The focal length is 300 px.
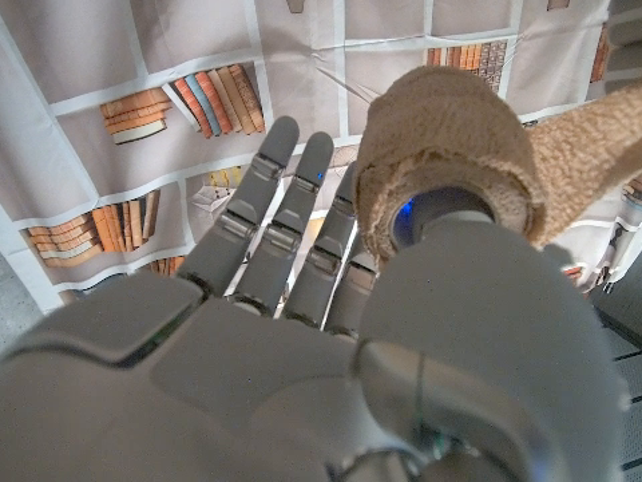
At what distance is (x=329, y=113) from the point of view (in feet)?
1.932

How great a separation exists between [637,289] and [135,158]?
2.534m

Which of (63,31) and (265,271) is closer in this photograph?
(265,271)

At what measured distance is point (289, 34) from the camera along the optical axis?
0.528 m

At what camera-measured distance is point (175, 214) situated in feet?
1.995

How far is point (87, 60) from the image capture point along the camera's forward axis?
1.583 feet

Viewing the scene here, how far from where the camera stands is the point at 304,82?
555 mm

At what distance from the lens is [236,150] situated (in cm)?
56.4

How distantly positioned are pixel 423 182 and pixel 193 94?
22.33 inches

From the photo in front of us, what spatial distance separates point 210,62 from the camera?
0.519m

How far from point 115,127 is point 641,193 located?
130.1 cm

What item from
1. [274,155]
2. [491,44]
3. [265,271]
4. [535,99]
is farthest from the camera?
[535,99]

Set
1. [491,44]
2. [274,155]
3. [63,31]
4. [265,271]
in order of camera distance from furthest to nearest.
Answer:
[491,44], [63,31], [274,155], [265,271]

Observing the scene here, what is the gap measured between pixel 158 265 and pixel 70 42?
1.255 ft

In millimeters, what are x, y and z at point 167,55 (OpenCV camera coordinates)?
(-248, -277, 492)

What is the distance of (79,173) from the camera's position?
0.551m

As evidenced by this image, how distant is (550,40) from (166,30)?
73.2 cm

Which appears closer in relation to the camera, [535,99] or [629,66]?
[629,66]

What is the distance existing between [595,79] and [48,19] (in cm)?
105.0

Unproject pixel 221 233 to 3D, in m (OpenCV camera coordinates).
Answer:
(-0.038, -0.002, 0.113)

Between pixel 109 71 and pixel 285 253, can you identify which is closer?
pixel 285 253

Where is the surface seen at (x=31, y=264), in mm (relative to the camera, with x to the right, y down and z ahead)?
(-583, 44, 597)

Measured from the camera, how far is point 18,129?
0.494 metres
